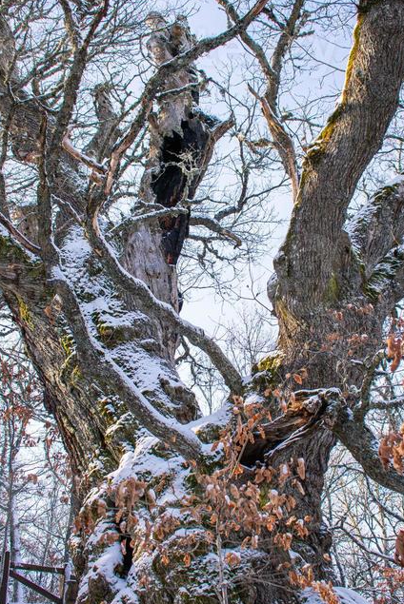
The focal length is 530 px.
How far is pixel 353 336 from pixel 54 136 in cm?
283

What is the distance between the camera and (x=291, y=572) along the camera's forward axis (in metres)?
3.60

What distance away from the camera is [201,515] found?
154 inches

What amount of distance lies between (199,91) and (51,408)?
5.18 meters

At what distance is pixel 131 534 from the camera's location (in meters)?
4.08

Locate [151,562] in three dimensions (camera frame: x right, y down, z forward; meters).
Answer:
(-0.37, 1.93, 4.03)

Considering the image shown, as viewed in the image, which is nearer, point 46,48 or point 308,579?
point 308,579

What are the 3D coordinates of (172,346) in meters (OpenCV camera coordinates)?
(-0.35, 0.54, 6.53)

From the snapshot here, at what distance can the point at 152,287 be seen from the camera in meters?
6.88

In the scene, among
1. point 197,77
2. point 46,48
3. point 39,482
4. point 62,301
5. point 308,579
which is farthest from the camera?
point 39,482

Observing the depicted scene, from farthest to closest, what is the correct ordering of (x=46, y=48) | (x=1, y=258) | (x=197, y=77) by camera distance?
1. (x=197, y=77)
2. (x=46, y=48)
3. (x=1, y=258)

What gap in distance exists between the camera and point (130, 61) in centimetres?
688

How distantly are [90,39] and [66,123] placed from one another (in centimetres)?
62

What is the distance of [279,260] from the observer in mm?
4930

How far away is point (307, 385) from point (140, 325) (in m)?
1.95

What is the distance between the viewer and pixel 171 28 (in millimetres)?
8235

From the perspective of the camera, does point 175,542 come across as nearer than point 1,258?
Yes

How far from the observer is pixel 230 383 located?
4.76 meters

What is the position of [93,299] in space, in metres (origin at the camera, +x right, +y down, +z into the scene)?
(-1.18, -0.04, 5.87)

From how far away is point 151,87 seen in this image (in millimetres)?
4243

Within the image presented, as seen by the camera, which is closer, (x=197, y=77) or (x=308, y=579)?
(x=308, y=579)

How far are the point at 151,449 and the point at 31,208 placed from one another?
405 centimetres

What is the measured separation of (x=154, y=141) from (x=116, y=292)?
3.11 metres
